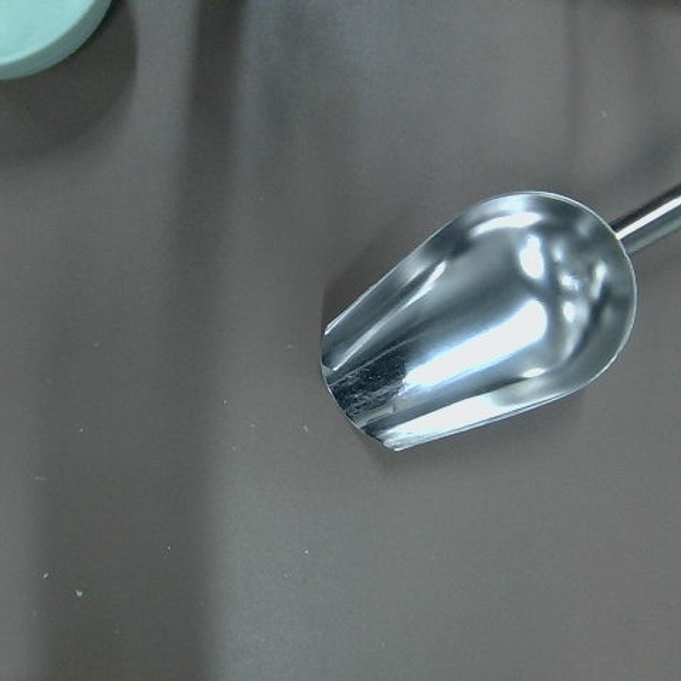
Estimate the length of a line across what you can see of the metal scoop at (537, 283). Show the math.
True size ≈ 9.4 cm
Edge pixels: (506, 195), (575, 389)
Apparent size = √((575 - 506)² + (389 - 195)²) = 206 px
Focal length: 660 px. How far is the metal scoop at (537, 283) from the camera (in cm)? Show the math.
Distance from the camera = focal length · true size / apparent size = 660 · 9.4 / 206 = 30.1 cm
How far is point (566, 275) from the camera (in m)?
0.31
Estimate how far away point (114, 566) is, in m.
0.33
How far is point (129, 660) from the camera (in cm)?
33.3
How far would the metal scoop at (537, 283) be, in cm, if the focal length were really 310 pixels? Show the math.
Distance from the camera = focal length · true size / apparent size = 310 · 9.4 / 206 = 14.1 cm
